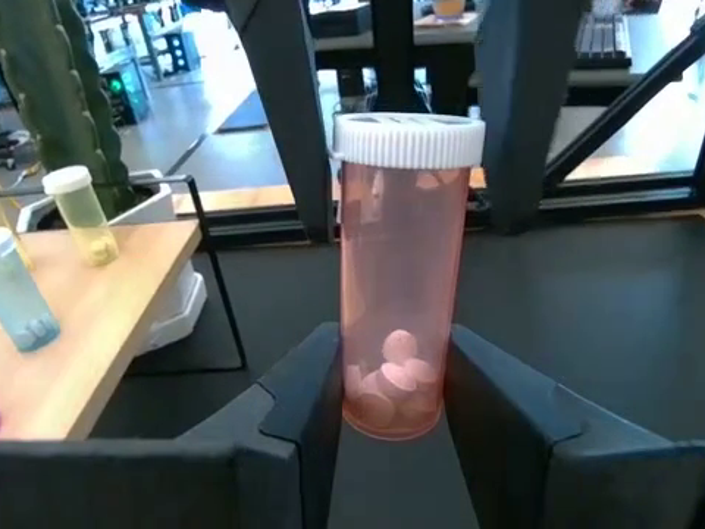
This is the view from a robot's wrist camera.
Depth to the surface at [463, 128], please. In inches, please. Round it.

3 inches.

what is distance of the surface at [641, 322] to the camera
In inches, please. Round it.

16 inches.

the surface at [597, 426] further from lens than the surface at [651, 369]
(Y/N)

N.

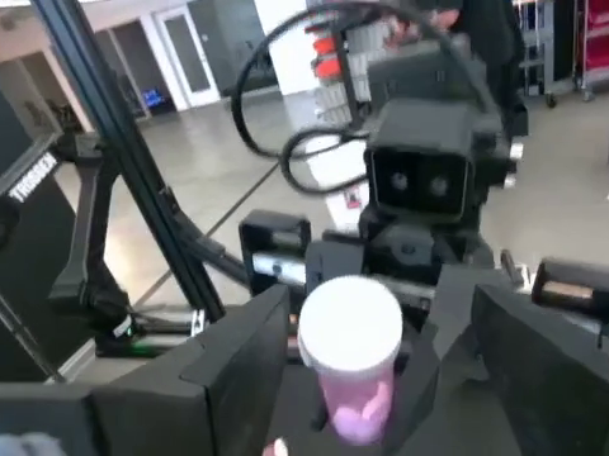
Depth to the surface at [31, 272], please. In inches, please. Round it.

81 inches.

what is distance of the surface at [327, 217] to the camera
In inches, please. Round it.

114 inches.

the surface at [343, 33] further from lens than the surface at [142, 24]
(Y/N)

N.

